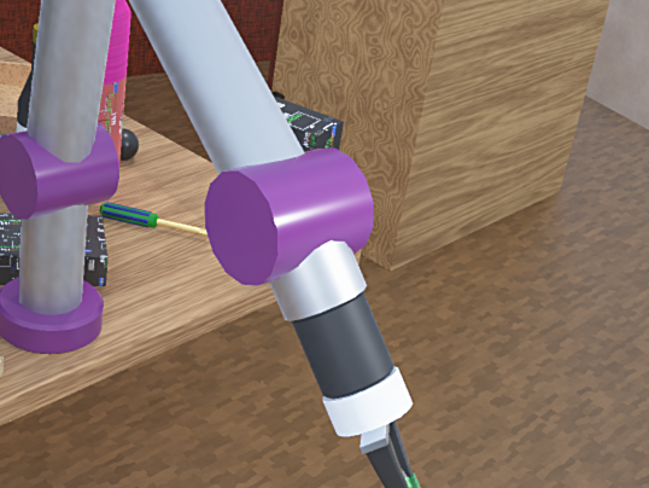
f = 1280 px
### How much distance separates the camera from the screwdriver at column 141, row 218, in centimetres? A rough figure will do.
154 cm

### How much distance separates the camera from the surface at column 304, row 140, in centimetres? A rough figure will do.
144 cm

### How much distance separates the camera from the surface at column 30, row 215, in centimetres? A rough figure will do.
121 cm

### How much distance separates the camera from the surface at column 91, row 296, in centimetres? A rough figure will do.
133 cm

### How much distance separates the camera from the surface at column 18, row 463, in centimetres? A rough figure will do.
243 cm

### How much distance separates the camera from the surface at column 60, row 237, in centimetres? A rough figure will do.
125 cm

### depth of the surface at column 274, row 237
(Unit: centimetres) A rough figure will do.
87 cm

